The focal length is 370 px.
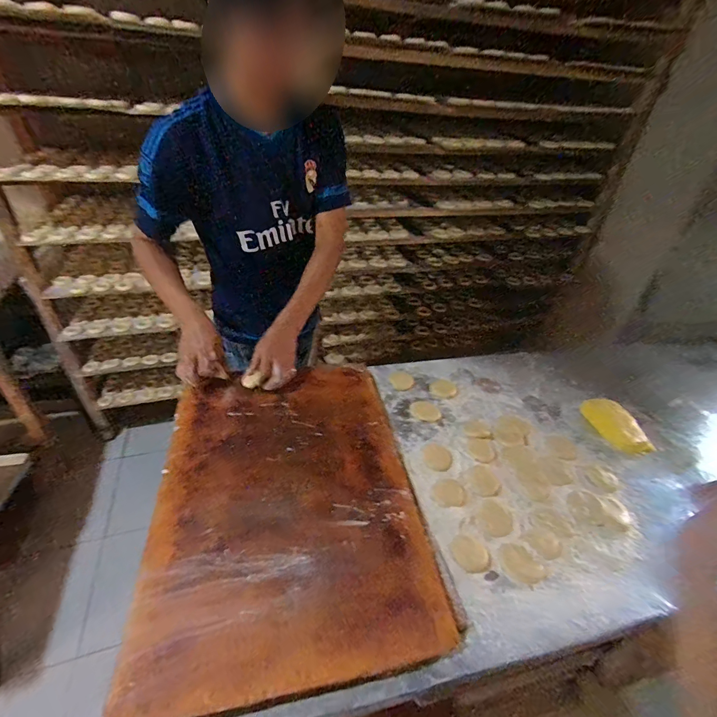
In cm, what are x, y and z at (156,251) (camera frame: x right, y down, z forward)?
(-47.1, -24.9, 87.1)

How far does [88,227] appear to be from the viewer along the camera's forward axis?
1.367 meters

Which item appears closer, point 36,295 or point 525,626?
point 525,626

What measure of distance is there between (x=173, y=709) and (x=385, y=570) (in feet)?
0.967

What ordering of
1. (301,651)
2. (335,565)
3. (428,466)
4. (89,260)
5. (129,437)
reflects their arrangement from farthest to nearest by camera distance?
(129,437) > (89,260) > (428,466) > (335,565) > (301,651)

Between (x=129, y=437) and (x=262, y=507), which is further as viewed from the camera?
(x=129, y=437)

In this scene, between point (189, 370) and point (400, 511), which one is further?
point (189, 370)

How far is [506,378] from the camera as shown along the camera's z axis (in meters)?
0.969

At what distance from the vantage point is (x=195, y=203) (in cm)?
90.4

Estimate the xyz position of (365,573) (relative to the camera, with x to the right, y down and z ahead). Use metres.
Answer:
(0.011, 0.320, 0.557)

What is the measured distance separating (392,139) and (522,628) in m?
1.590

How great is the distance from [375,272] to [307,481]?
1337mm

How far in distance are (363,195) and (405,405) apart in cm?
118.1

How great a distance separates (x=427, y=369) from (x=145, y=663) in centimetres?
76.2

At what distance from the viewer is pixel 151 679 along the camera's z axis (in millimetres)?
439

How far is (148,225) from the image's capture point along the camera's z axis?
84.6 centimetres

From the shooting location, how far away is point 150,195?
0.814 meters

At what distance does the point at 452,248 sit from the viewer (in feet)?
5.981

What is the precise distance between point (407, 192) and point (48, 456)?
76.03 inches

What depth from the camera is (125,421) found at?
74.32 inches

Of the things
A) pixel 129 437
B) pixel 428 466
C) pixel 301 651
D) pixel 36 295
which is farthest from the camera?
pixel 129 437

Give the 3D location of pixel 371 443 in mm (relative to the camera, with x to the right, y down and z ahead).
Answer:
(27, 169, 744)

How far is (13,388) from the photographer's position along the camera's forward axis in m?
1.458
